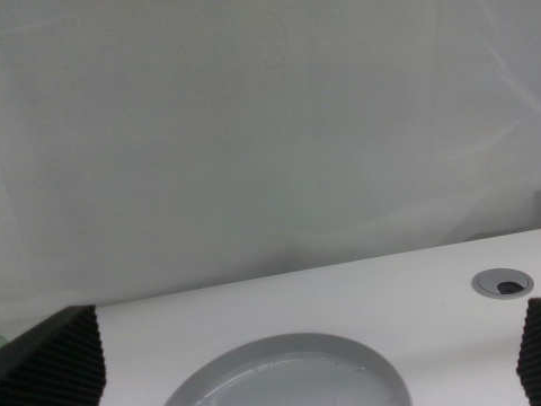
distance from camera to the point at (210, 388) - 17 in
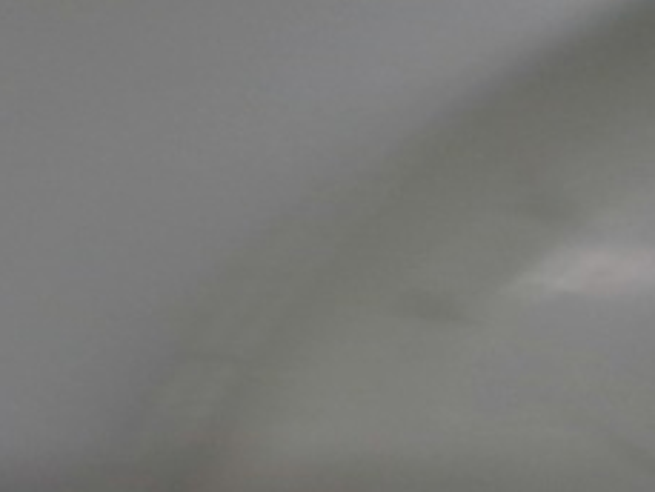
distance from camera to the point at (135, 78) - 4 in
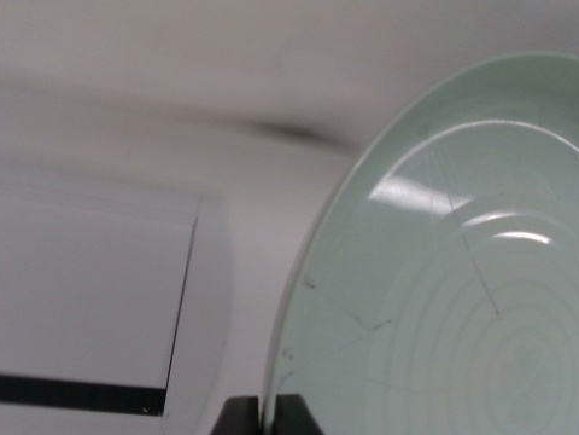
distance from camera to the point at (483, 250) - 6 in
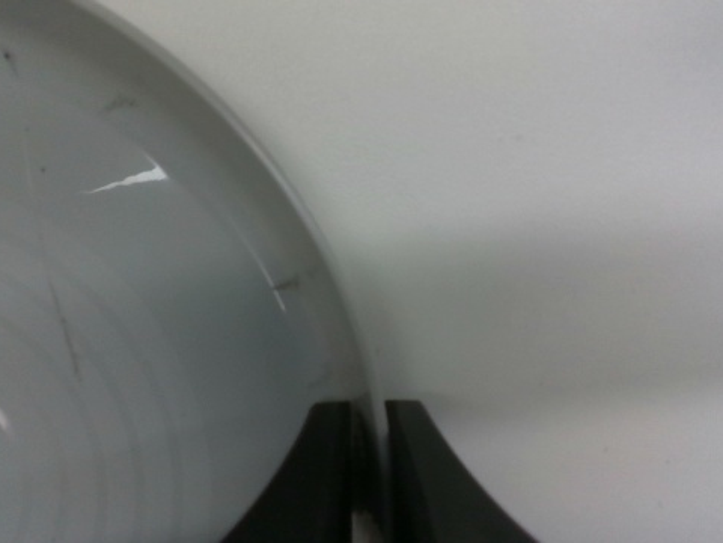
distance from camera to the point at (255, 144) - 5 in
